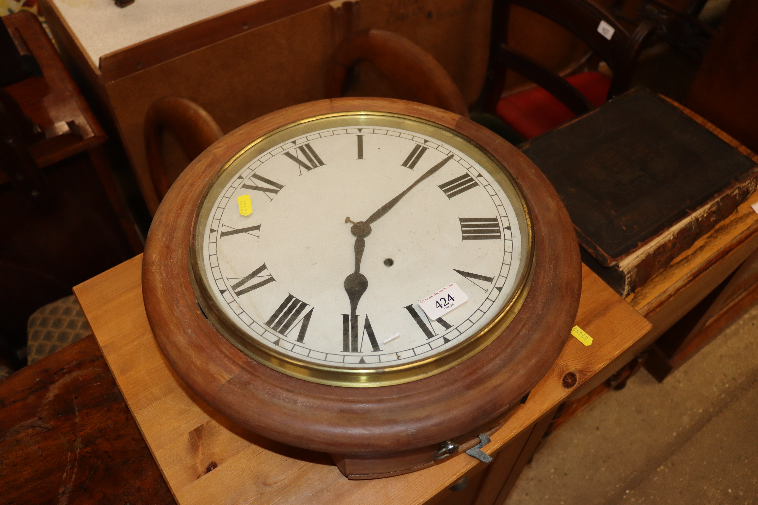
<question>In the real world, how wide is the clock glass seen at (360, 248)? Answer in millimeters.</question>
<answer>315 millimeters</answer>
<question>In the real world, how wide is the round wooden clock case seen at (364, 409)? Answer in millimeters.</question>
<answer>367 millimeters</answer>
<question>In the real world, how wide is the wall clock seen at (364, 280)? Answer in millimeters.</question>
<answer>397 millimeters</answer>
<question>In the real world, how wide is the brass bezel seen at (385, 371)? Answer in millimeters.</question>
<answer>305 millimeters</answer>
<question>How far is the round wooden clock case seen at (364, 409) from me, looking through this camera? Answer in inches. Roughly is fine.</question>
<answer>Maybe 27 inches.</answer>
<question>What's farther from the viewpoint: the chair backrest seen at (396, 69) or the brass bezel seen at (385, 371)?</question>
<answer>The chair backrest is further away.</answer>
